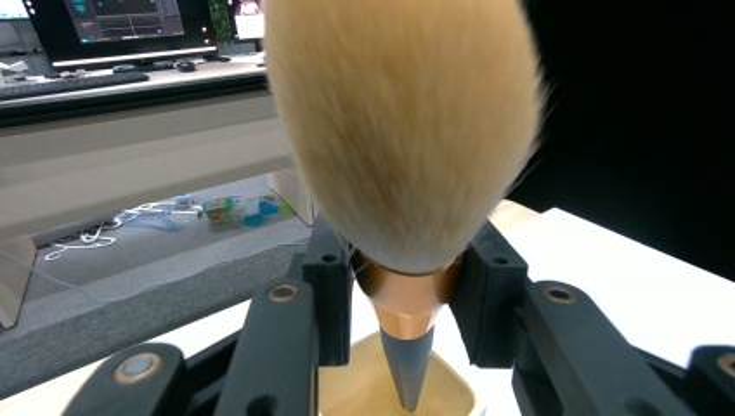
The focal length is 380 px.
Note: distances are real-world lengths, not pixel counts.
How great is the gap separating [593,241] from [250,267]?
1.293 meters

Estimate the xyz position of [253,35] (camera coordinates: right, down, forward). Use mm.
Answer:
(-474, -730, 1585)

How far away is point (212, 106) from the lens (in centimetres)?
134.7

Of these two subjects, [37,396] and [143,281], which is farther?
[143,281]

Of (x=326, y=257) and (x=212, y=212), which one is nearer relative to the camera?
(x=326, y=257)

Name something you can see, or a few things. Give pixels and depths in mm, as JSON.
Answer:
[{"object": "ferrule", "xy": [404, 293], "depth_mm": 81}]

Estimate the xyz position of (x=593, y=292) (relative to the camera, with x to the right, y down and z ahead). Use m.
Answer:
(0.250, 0.093, 0.408)

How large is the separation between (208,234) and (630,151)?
1.611 meters

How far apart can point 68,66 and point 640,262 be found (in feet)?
5.903

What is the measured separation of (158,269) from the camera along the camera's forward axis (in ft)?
4.940

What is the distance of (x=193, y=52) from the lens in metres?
1.547

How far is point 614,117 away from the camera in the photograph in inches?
34.32

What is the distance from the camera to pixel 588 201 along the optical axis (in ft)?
3.196

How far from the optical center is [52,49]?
1333 mm

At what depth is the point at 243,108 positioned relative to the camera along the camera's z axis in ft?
4.628

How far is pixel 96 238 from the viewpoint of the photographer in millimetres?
1681

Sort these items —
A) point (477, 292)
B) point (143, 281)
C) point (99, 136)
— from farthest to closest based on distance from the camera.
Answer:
point (143, 281) → point (99, 136) → point (477, 292)

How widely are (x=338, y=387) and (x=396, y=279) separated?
17.6 centimetres
